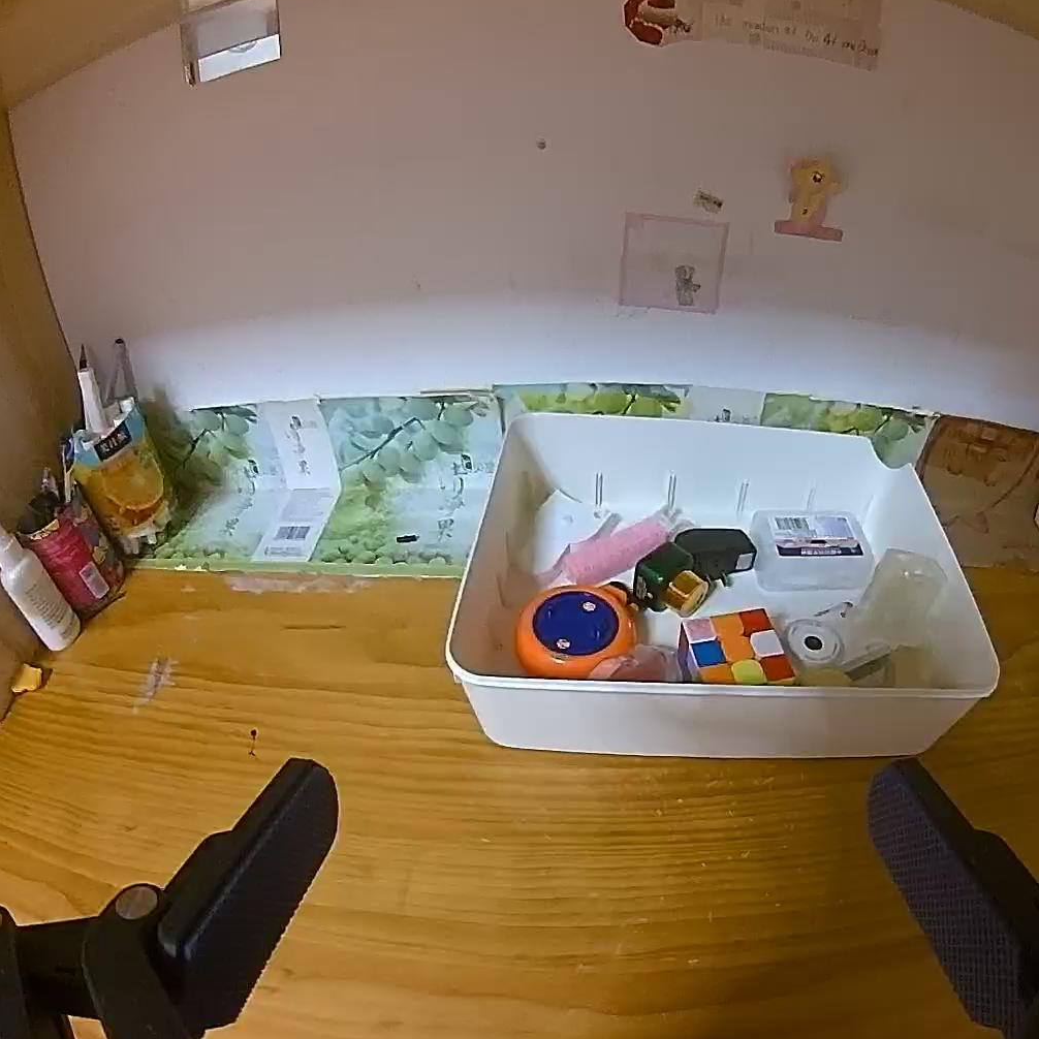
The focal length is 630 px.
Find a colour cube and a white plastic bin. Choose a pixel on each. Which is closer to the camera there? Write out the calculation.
Colour cube: pixel (728, 649), depth ~ 35.7 cm
White plastic bin: pixel (723, 471), depth ~ 49.0 cm
Depths: 35.7 < 49.0
Answer: colour cube
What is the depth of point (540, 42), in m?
0.285
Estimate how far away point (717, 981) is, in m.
0.276
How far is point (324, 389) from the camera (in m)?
0.470
